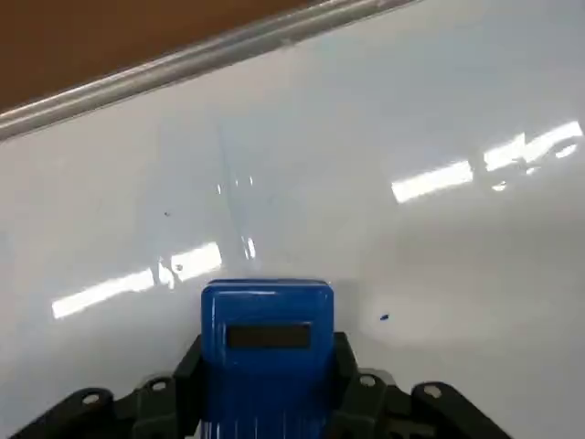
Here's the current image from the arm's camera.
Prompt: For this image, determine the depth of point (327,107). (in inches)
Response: 6.9 inches

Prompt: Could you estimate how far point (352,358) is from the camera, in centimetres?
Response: 12.3 centimetres

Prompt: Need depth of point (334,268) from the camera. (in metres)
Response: 0.166 metres

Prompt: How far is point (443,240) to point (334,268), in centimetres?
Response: 5.2 centimetres

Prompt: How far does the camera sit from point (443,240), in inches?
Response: 6.4 inches

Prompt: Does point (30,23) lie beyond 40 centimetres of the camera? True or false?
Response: false

